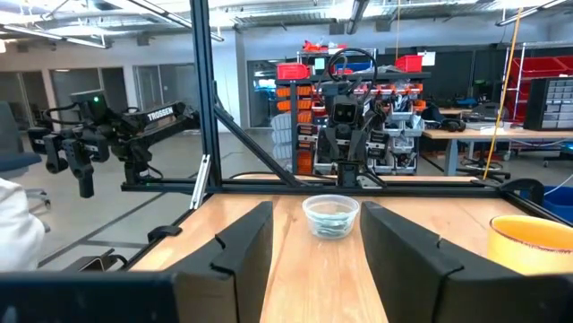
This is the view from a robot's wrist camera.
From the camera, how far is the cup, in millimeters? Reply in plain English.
It's roughly 498 millimetres from the lens.
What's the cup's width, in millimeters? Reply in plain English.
Around 83 millimetres, I'd say.
